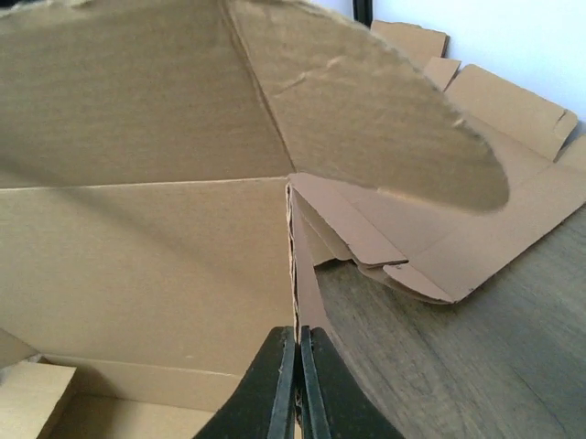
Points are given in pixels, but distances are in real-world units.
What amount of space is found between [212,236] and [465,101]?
0.501 meters

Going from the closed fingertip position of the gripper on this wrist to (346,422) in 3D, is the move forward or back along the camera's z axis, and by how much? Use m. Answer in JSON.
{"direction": "back", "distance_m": 0.042}

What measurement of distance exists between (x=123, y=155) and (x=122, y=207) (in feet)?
0.086

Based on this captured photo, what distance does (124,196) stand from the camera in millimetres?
114

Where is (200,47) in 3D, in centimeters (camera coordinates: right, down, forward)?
(-1.8, -3.4, 6.9)

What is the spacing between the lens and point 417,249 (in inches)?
14.17

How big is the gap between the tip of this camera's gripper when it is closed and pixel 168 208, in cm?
6.0

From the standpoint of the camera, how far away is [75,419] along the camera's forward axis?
29.9 centimetres

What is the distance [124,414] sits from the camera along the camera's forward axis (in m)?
0.299

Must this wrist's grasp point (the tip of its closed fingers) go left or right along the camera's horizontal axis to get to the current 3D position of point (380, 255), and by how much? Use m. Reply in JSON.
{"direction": "right", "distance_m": 0.084}

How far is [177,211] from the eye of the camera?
0.116 m

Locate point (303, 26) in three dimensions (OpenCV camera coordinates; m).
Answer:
(0.002, -0.034, 0.062)

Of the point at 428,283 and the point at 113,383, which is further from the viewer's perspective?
the point at 428,283

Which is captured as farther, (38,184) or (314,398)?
(38,184)

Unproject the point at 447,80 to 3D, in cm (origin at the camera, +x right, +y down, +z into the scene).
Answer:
(23.5, -20.8, 53.3)

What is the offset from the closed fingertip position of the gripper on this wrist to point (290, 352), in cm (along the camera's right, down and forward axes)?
(-0.2, -0.5, -1.7)

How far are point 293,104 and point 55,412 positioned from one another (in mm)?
303

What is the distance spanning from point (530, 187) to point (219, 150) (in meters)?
0.431

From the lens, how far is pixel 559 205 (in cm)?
38.2

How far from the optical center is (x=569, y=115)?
16.47 inches

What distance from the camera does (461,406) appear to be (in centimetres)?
26.5

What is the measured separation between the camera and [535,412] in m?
0.255

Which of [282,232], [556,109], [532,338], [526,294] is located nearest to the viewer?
[282,232]

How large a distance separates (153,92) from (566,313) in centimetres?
36.4

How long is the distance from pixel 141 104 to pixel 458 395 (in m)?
0.298

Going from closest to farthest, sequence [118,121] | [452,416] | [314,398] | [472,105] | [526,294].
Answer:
[314,398], [118,121], [452,416], [526,294], [472,105]

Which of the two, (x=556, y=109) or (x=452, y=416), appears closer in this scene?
(x=452, y=416)
